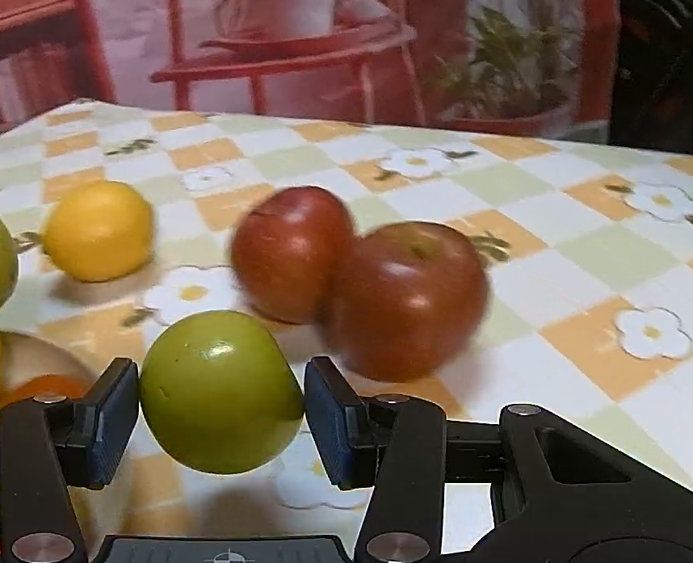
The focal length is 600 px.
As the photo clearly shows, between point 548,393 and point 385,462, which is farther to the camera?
point 548,393

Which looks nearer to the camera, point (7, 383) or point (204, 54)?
point (7, 383)

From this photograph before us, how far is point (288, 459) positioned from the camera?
0.712 feet

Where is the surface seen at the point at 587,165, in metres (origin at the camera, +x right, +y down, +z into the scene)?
(0.180, -0.080, 0.413)

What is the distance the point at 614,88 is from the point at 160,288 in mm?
1268

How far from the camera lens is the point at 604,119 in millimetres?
1241

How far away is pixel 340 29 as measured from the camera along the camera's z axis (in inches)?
36.97

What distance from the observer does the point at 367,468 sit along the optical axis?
0.336ft

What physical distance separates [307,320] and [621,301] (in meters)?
0.155

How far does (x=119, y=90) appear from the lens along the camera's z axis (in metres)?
0.854

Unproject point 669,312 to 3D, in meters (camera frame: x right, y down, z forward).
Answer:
(0.160, 0.018, 0.266)

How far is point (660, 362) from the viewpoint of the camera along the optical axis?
24.0cm

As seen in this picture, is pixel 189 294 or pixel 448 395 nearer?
pixel 448 395

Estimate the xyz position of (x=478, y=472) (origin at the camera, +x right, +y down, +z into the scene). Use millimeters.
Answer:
(23, 32, 96)

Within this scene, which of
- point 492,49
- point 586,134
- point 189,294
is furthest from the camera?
point 586,134

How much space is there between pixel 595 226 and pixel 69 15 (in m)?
0.785

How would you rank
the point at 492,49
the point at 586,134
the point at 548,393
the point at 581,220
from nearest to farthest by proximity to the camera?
the point at 548,393, the point at 581,220, the point at 492,49, the point at 586,134

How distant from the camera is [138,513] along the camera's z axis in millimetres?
195

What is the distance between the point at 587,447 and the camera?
8.2 centimetres

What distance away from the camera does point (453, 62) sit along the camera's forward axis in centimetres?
104.9

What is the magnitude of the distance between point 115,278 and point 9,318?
65mm

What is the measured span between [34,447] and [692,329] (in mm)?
276

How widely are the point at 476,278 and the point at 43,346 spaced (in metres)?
0.180
